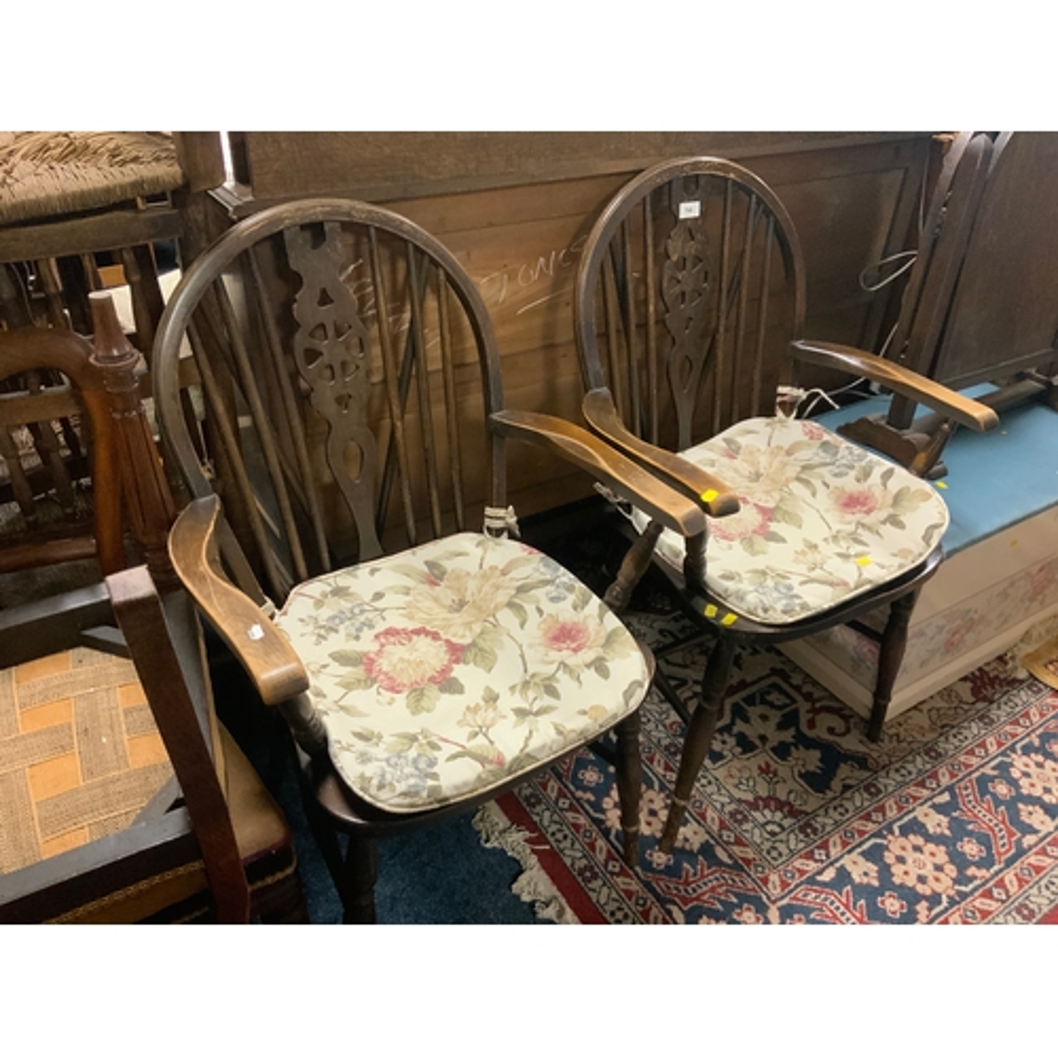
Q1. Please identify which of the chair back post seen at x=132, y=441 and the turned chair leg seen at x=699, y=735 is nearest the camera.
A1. The chair back post is nearer the lens.

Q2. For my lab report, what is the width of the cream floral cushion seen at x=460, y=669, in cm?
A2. Looks like 43.0 centimetres.

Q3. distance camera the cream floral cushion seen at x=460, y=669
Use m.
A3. It's roughly 1.600 metres from the lens.

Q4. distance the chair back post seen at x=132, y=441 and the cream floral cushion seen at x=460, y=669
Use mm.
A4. Best guess: 498 millimetres.

